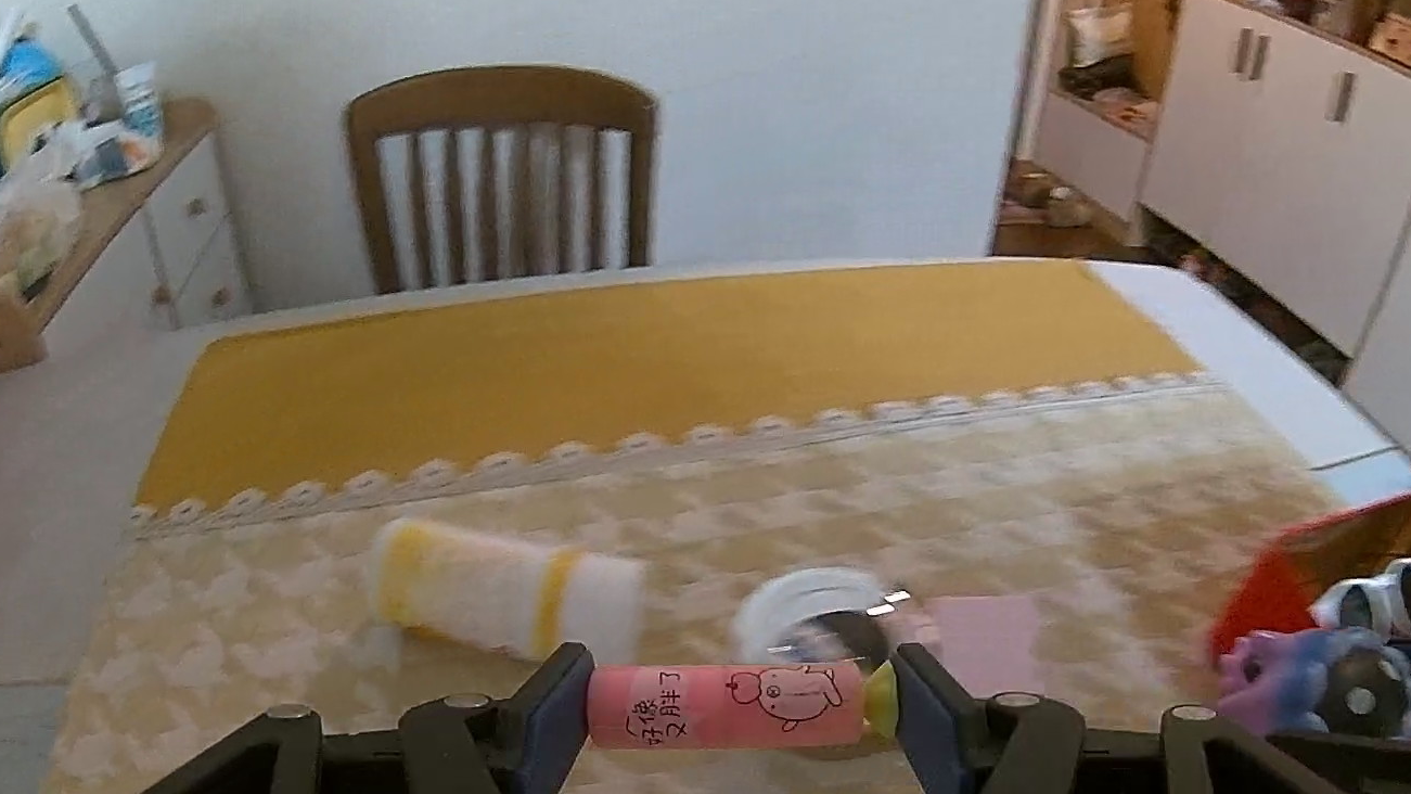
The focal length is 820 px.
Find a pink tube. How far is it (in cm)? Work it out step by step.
Location: (638, 705)
Edge pixels: (725, 667), (727, 748)
Size in pixels = sqrt((727 - 725)**2 + (748 - 667)**2) = 81 px
Physical size ~ 1.5 cm
Distance from the camera = focal length * physical size / size in pixels = 820 * 1.5 / 81 = 15.2 cm
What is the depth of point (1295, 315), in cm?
194.0
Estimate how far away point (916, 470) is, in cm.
40.7
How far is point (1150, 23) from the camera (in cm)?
239.9
